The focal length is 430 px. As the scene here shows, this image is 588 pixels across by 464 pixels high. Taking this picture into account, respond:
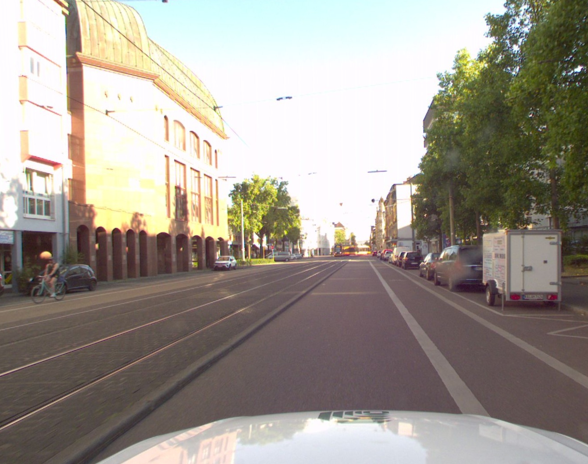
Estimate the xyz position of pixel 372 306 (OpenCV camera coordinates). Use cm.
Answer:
(225, 207, 1188)

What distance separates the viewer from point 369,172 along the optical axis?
120 feet

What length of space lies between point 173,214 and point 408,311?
33.1 metres

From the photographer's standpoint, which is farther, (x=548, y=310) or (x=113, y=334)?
(x=548, y=310)

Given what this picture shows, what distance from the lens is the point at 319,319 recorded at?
968 centimetres

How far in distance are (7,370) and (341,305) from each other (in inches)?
310

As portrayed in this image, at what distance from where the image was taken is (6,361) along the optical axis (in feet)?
22.5

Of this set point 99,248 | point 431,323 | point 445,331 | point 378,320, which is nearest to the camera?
point 445,331

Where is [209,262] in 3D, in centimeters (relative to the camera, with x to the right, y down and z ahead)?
(-1052, 401, 5821)

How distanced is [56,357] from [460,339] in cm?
635

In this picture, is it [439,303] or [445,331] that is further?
[439,303]

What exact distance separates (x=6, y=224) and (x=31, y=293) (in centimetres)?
352

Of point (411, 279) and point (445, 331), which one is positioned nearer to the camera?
point (445, 331)

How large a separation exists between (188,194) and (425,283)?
30.2 metres

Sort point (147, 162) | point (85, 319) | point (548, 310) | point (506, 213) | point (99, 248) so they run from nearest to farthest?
point (548, 310)
point (85, 319)
point (506, 213)
point (99, 248)
point (147, 162)

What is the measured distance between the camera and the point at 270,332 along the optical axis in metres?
8.33

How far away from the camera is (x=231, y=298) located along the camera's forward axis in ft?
49.0

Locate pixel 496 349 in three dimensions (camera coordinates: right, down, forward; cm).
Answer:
(304, 174, 609)

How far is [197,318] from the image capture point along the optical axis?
34.0 feet

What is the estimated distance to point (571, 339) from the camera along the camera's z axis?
22.0 feet

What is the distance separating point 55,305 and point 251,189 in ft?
199

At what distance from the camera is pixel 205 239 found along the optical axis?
5454cm

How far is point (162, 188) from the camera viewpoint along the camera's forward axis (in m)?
39.0
